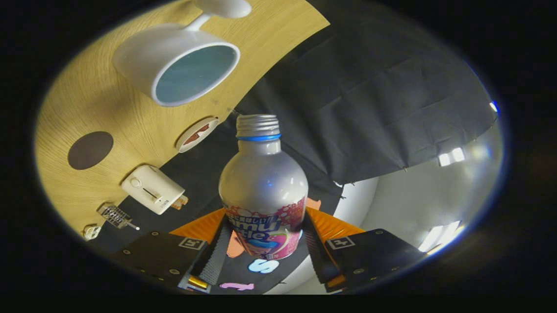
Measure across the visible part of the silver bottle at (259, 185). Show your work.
True size ≈ 6.1 cm
Endpoints: (220, 177), (307, 195)
Size in the image = sqrt((307 - 220)^2 + (195 - 177)^2) = 89 px
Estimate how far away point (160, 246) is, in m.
0.061
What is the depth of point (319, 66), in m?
0.605
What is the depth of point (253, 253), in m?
0.120
